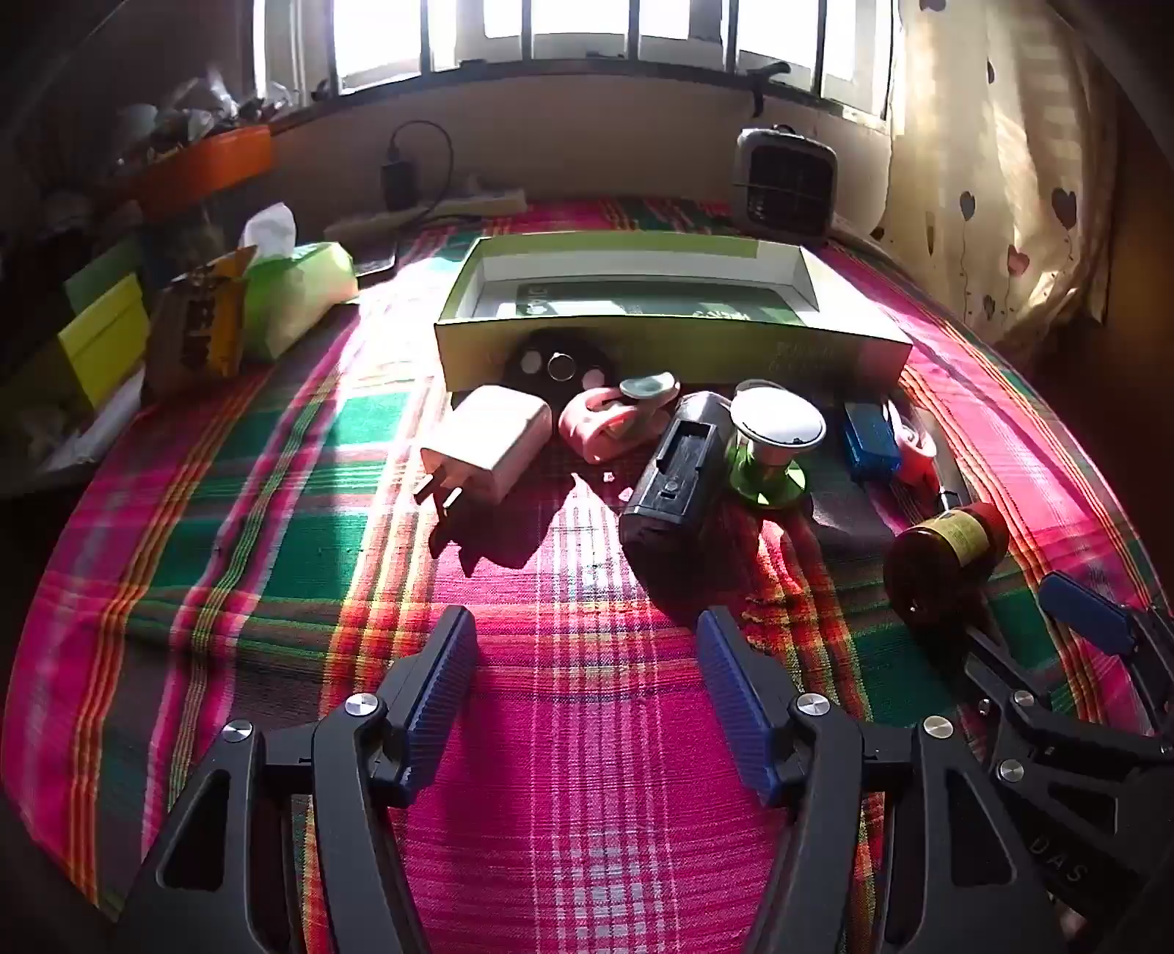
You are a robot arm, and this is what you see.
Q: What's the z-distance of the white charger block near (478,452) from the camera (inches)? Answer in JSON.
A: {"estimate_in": 6}
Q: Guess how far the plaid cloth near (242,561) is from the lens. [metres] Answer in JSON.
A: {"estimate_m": 0.14}
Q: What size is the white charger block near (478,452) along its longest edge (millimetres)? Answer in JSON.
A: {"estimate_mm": 49}
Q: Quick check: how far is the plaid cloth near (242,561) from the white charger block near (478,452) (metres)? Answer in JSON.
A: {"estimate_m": 0.10}
